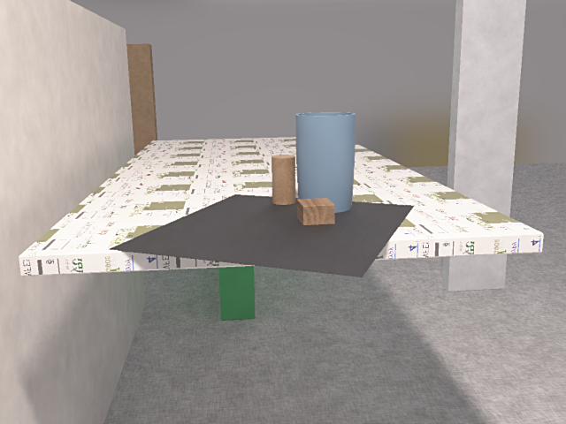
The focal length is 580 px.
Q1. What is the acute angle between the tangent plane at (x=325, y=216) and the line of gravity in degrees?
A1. 0

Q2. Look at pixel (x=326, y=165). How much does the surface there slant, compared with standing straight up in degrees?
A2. 1

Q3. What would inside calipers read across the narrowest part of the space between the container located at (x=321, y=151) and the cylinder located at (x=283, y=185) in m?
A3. 0.012

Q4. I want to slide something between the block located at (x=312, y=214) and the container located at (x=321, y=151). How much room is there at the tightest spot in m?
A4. 0.021

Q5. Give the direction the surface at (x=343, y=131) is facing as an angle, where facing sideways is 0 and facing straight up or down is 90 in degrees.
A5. 0

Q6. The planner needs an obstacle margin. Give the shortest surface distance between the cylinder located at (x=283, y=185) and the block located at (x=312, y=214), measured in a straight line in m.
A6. 0.098

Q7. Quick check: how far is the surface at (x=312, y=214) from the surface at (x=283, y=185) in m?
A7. 0.153

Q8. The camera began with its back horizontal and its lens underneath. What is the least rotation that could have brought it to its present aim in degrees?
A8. 77

